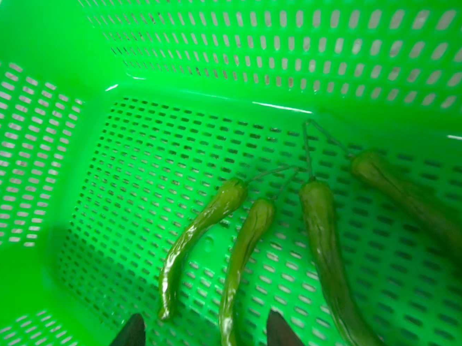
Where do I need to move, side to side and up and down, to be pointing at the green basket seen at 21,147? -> Left 15.2 centimeters / up 3.3 centimeters
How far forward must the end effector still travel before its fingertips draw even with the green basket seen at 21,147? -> ~12.3 centimeters
